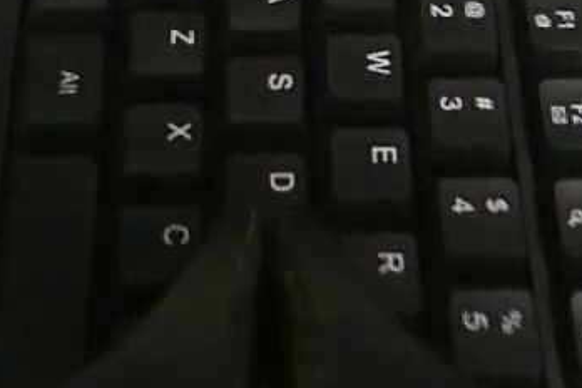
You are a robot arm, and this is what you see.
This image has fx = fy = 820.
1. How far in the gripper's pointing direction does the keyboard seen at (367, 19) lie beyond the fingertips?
The keyboard seen at (367, 19): 5.5 cm.
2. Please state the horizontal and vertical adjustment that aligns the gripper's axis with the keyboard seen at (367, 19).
Go 2.1 cm right and 2.7 cm up.
